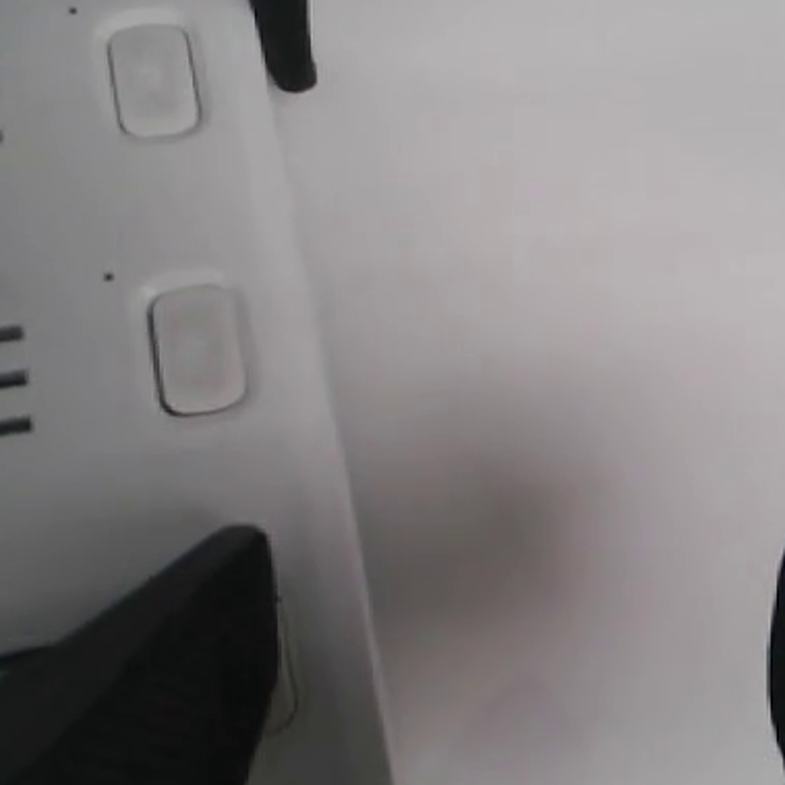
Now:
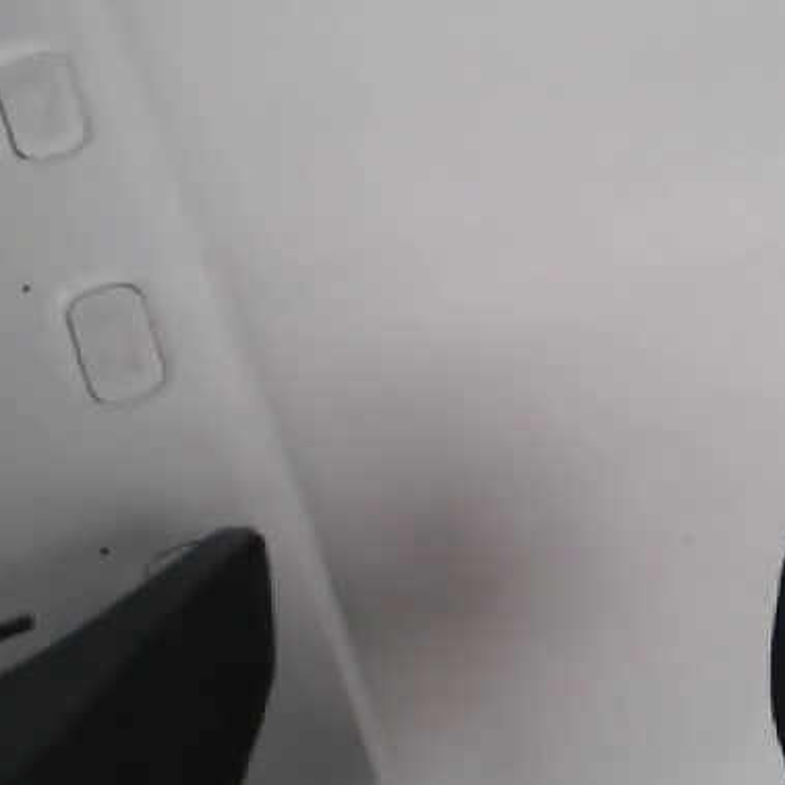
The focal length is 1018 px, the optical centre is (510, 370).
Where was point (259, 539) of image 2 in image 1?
on the gripper
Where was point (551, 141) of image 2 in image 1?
[732, 401]
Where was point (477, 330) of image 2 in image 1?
[622, 619]
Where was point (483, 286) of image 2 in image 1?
[635, 566]
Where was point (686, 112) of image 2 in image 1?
out of view
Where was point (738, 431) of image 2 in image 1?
out of view
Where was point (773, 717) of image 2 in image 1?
on the gripper
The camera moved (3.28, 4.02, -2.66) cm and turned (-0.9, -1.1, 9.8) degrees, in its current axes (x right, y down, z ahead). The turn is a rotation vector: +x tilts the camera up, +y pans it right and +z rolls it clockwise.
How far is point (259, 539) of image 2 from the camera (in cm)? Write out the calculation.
Match in image 1: it moves with the camera, so can't triangulate
Depth by eye ≈ 11.3 cm
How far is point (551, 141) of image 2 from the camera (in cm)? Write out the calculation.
Match in image 1: (732, 401)
Lens distortion: small
Without the rotation = (732, 401) rotated by (0.9, 1.1, -9.8) degrees = (753, 345)
Parallax in y = 345 - 141 = 204 px
Pixels from centre = 345 - 370 = -25 px
Depth = (focal length * move down - pixels from centre * move ahead) / parallax = (1018 * 4.02 - (-25) * (-2.66)) / 204 = (4092.36 - 66.5) / 204 = 4025.86 / 204 = 19.7 cm
